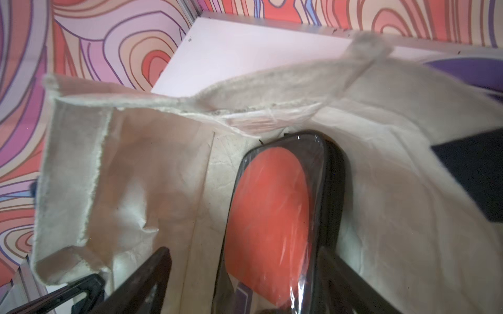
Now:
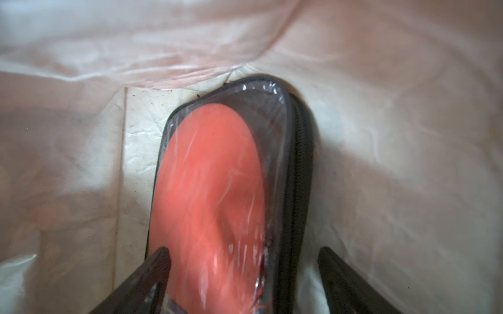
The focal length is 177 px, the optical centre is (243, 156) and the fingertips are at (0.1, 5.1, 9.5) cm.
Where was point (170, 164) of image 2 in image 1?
[245, 185]
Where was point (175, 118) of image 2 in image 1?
[249, 156]
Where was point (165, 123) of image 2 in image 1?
[241, 158]
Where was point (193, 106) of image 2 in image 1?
[262, 148]
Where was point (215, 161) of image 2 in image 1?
[277, 184]
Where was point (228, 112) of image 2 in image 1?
[287, 152]
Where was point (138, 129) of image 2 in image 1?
[217, 160]
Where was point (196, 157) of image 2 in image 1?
[263, 181]
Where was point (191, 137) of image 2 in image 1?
[260, 168]
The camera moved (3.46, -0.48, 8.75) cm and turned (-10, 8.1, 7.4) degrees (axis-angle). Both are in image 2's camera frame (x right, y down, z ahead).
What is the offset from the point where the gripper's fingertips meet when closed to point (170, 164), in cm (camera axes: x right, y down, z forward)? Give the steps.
Match in image 1: (245, 185)
Lens distortion: small
Corrected for the turn = (245, 185) rotated by (10, -8.1, -7.4) degrees = (222, 155)
Parallax in x = 222 − 170 = 52 px
Pixels from centre = 222 − 243 = -21 px
Depth = (focal length × move right − pixels from centre × move ahead) / parallax = (177 × 3.46 − (-21) × 8.75) / 52 = (612.42 − (-183.75)) / 52 = 796.17 / 52 = 15.3 cm
Right of the camera = (x − centre x) × depth / focal length = (170 − 243) × 15.3 / 177 = -6.3 cm
Down from the camera = (y − centre y) × depth / focal length = (164 − 156) × 15.3 / 177 = 0.7 cm
Offset = (right, down, depth) − fingertips = (-6.3, 0.7, 15.3) − (0.1, 5.1, 9.5) = (-6.4, -4.4, 5.8) cm
Between the fingers? no
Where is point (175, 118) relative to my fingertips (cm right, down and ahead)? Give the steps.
Match in image 1: (249, 156)
Lens distortion: small
Corrected for the turn = (249, 156) rotated by (10, -8.1, -7.4) degrees = (222, 126)
Parallax in x = 222 − 175 = 47 px
Pixels from centre = 222 − 243 = -21 px
Depth = (focal length × move right − pixels from centre × move ahead) / parallax = (177 × 3.46 − (-21) × 8.75) / 47 = (612.42 − (-183.75)) / 47 = 796.17 / 47 = 16.9 cm
Right of the camera ≈ -6.5 cm
Down from the camera ≈ -3.4 cm
Offset = (right, down, depth) − fingertips = (-6.5, -3.4, 16.9) − (0.1, 5.1, 9.5) = (-6.6, -8.5, 7.4) cm
Between the fingers? no
